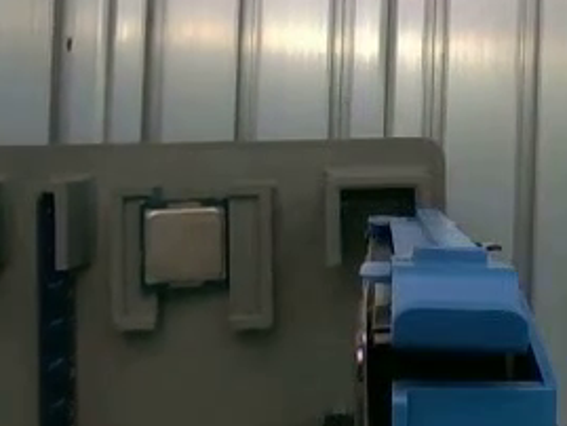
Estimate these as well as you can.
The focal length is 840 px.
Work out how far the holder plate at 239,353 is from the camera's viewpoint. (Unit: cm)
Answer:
35.6 cm
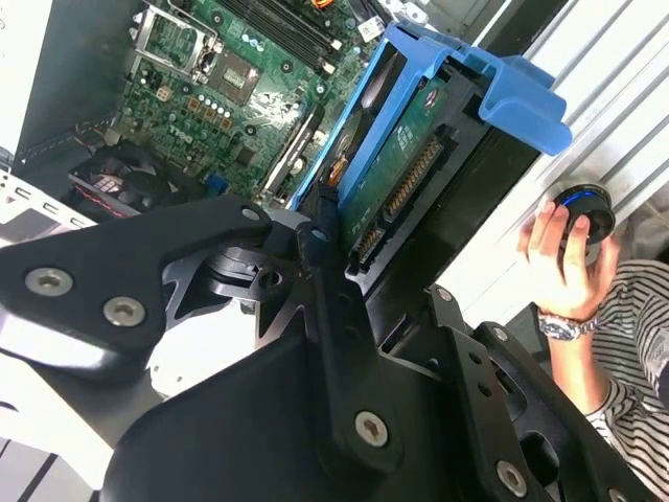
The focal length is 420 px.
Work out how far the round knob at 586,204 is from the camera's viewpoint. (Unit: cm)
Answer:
42.5 cm
